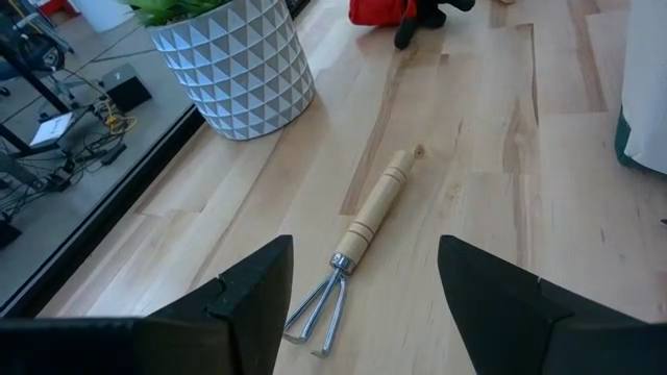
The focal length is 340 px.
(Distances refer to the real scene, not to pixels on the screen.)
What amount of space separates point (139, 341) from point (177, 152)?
1.284ft

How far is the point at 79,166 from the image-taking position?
2579 mm

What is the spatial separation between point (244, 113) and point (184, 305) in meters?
0.29

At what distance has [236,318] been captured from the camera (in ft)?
0.20

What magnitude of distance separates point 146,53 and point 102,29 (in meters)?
1.90

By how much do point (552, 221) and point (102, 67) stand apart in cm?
504.3

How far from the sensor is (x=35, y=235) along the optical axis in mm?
2083

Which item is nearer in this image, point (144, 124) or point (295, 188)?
point (295, 188)

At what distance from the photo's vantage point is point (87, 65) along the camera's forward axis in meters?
4.10

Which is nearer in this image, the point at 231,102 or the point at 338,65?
the point at 231,102

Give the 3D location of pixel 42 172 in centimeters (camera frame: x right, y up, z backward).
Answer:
(-218.9, 13.3, -248.4)

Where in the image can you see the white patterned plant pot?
[239,64]

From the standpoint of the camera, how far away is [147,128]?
8.579ft

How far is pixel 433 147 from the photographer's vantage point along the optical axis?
0.27 metres

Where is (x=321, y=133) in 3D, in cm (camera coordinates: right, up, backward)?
(-1.5, 5.5, -32.8)

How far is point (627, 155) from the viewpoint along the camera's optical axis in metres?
0.20

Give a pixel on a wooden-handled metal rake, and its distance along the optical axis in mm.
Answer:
(359, 245), 213 mm

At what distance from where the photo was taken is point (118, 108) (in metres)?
3.04

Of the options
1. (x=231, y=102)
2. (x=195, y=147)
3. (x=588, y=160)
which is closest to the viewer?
(x=588, y=160)
